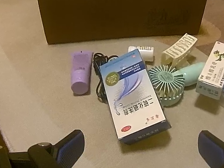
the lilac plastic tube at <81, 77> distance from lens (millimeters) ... 339
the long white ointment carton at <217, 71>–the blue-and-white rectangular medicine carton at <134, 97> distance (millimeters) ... 139
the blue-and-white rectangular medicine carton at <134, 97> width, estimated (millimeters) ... 64
